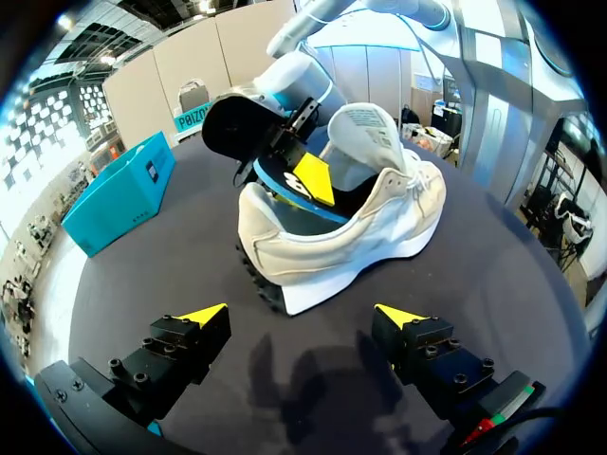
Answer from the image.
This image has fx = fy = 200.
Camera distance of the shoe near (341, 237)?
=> 14.7 centimetres
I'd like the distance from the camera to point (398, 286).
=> 19.3 centimetres
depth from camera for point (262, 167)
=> 13.7 centimetres
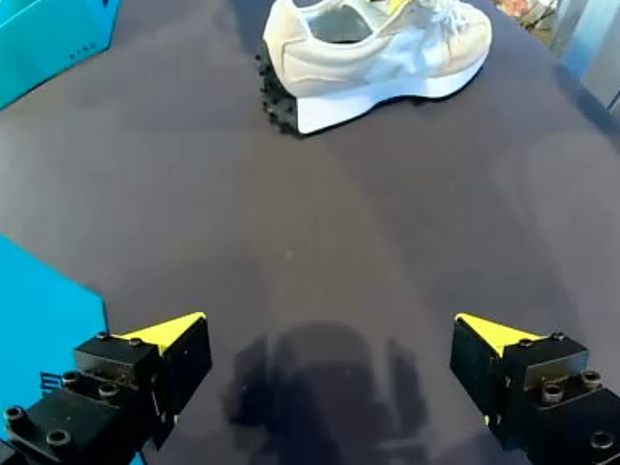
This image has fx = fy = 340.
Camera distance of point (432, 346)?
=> 22.7 centimetres
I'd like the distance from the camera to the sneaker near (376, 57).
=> 25.6 centimetres
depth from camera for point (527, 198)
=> 27.2 centimetres
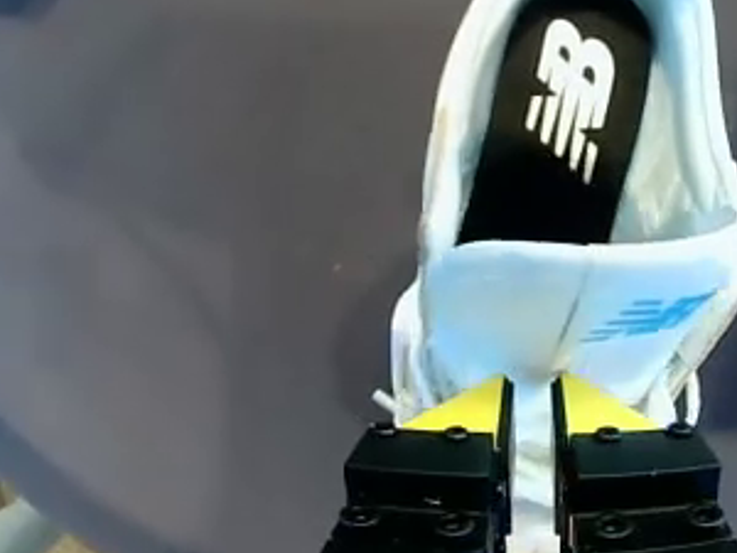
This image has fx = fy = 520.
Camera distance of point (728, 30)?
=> 18.6 centimetres
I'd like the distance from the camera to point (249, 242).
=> 26.0 centimetres
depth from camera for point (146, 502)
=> 30.8 centimetres
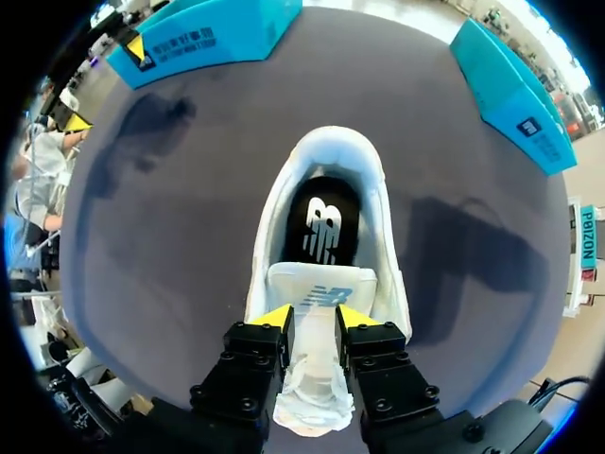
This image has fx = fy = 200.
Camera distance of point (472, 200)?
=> 21.8 centimetres
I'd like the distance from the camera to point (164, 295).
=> 19.2 centimetres
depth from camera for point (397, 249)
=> 20.8 centimetres
